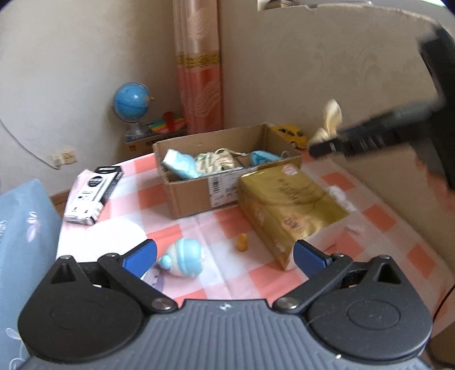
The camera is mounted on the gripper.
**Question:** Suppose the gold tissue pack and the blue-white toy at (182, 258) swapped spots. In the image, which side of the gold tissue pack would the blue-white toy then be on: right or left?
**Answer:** Right

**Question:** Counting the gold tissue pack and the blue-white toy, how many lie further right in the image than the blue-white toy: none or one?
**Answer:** One

